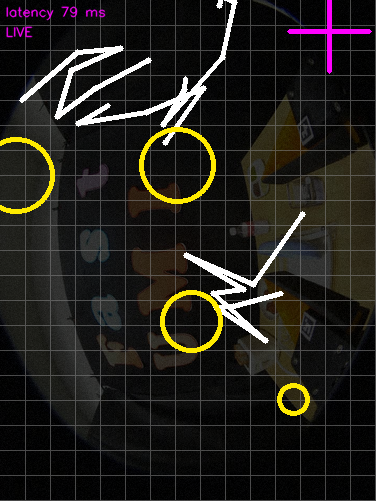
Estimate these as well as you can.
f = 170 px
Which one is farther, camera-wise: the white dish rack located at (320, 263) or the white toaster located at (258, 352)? That's the white toaster.
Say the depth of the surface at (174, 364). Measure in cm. The camera is 82.8 centimetres from the surface at (174, 364).
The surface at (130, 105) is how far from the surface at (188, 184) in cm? Somewhere around 57.8 centimetres.
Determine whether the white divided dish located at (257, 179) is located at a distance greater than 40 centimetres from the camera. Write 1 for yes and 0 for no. 1
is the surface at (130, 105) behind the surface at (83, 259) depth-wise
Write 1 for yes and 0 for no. 0
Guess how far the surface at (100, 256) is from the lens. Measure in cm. I'd say 78.8 centimetres.
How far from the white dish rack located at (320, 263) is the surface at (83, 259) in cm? Just about 114.1 centimetres.
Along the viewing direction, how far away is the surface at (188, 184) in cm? The depth is 77.8 centimetres.
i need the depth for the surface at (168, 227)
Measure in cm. The depth is 78.6 centimetres.
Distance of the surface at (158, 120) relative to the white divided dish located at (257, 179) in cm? Roughly 64.7 centimetres.
